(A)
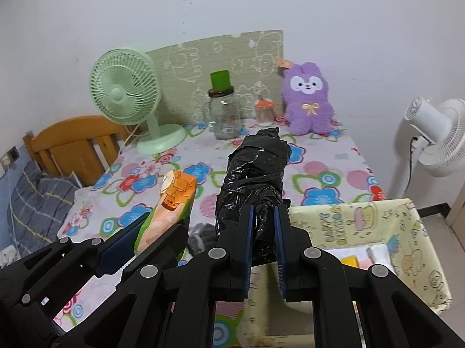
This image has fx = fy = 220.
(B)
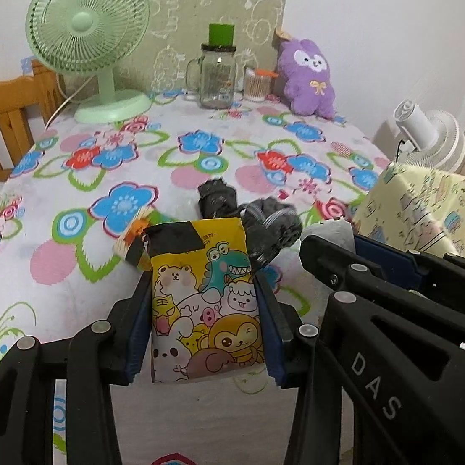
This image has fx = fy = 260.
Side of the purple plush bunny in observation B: right.
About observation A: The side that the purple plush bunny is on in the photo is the right.
